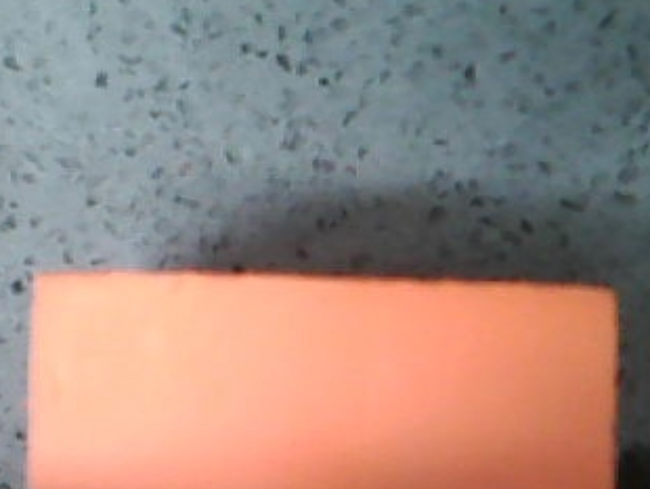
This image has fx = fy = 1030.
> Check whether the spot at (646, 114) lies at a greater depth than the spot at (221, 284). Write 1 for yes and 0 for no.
1
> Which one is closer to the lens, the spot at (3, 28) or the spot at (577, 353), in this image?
the spot at (577, 353)
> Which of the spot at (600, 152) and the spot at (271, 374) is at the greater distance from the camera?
the spot at (600, 152)
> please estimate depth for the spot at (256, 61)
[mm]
roughly 169 mm
